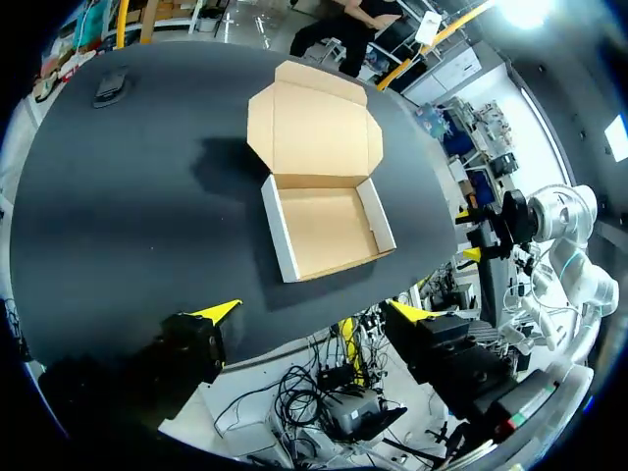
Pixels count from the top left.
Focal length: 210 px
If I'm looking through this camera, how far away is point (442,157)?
Somewhere near 3.212m.
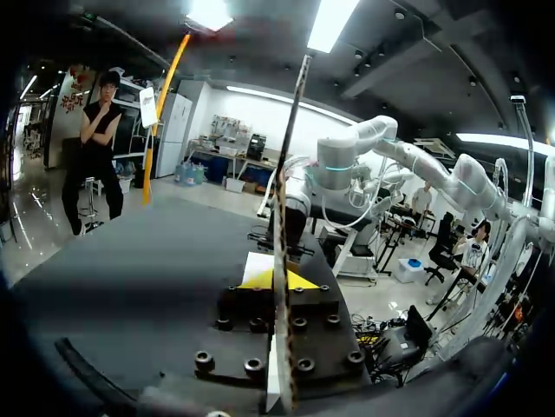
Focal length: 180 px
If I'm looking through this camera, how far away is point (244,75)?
Somewhere near 3.863m.
